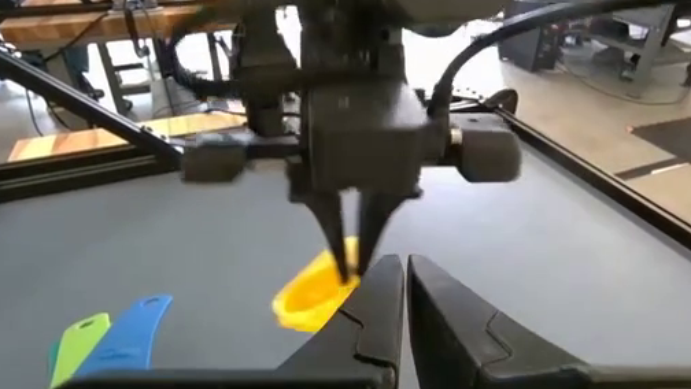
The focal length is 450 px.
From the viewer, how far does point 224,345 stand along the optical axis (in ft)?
1.24

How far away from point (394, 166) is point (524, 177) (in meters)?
0.47

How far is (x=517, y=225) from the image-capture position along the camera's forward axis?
0.51m

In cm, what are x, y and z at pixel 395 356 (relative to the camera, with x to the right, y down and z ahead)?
(0.7, 2.3, 6.2)

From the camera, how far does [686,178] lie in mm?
2269

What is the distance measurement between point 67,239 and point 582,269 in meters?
0.55

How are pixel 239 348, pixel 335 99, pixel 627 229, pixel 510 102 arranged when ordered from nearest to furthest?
1. pixel 335 99
2. pixel 239 348
3. pixel 627 229
4. pixel 510 102

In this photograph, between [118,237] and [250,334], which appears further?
[118,237]

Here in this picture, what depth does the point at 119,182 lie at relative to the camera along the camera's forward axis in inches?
24.02

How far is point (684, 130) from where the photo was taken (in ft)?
8.88

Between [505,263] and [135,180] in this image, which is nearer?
[505,263]

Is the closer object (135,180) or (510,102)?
(135,180)

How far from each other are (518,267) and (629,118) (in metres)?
3.03

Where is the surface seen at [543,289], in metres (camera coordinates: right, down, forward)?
(0.190, 0.091, 0.419)

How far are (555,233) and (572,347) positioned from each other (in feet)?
0.53

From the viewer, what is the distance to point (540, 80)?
352.8 cm

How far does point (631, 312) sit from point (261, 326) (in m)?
0.33

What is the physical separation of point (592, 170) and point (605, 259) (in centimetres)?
16.8

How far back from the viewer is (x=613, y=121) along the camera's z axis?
2.85 m

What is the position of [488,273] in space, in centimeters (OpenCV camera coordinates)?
(14.3, 7.9, 44.2)

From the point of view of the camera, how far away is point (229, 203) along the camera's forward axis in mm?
560

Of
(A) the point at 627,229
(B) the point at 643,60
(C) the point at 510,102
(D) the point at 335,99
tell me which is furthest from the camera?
(B) the point at 643,60

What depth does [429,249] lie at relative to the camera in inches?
18.65
